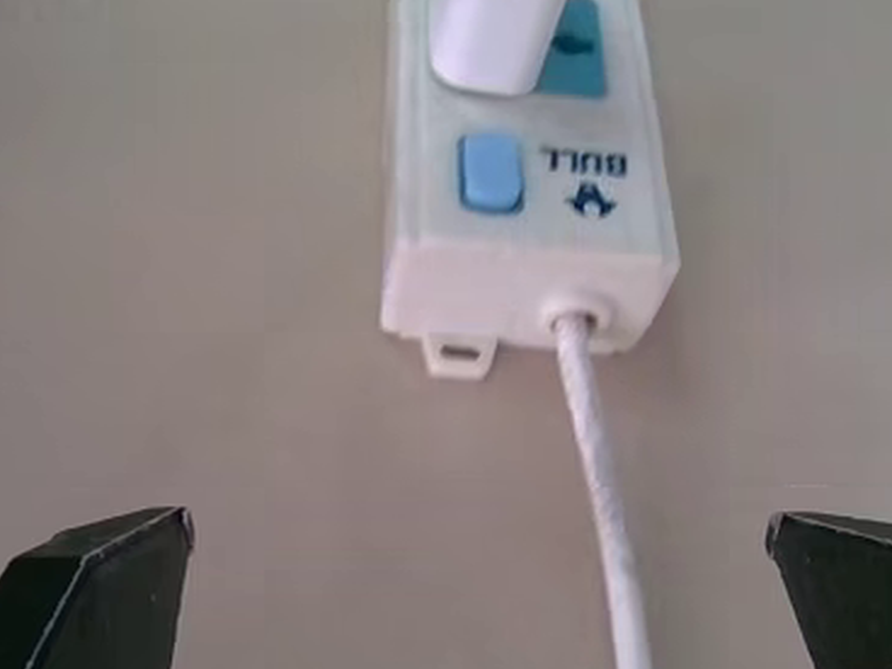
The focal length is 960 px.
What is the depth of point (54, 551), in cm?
7.9
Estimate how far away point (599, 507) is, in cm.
19.2
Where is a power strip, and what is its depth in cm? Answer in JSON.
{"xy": [529, 207], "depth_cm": 19.6}
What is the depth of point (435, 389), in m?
0.227
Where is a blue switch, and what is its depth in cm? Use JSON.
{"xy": [485, 156], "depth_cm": 19.7}
